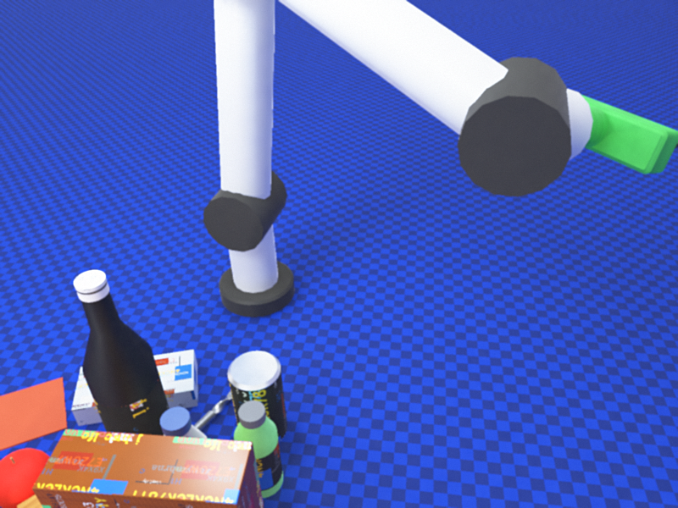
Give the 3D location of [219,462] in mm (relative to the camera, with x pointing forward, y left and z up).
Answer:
(494, 101, -176)

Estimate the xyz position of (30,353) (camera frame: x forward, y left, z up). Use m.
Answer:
(0.929, 0.489, -0.158)

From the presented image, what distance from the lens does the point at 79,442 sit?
1.686ft

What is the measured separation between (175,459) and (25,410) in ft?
1.50

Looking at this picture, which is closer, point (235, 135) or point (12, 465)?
point (12, 465)

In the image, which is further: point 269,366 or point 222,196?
point 222,196

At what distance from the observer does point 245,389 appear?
705mm

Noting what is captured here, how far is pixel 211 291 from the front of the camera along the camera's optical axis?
104.4 cm

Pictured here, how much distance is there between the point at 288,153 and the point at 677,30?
1768 millimetres

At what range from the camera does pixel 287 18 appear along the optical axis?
2563 mm

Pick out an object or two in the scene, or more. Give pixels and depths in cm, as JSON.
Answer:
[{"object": "can", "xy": [259, 386], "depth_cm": 70.6}]

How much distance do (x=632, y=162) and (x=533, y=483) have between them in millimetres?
404

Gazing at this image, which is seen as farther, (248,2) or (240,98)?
(240,98)

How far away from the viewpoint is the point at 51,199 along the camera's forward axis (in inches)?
52.13

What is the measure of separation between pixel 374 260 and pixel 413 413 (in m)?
0.36

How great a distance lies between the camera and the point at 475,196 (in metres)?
1.29

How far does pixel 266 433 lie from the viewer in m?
0.67

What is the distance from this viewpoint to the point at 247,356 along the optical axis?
0.75m
